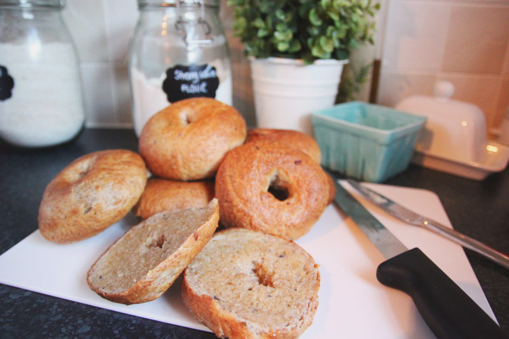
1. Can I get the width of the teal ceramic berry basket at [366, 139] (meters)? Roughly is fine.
0.11 m.
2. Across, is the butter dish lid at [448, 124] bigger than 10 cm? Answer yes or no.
No.
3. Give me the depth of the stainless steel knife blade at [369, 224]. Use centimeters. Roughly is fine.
41 cm.
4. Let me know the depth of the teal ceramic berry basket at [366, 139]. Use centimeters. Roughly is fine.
50 cm.
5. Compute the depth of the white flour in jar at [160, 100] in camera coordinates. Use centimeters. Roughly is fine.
53 cm.
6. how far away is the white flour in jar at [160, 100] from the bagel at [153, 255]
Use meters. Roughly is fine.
0.24 m.
